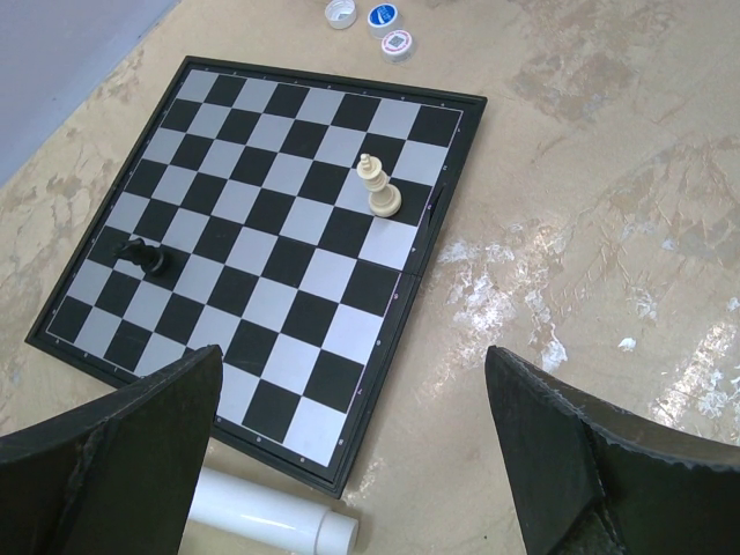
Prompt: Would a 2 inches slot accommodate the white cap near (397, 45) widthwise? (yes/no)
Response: Yes.

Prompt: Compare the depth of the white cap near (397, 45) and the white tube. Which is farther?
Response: The white cap.

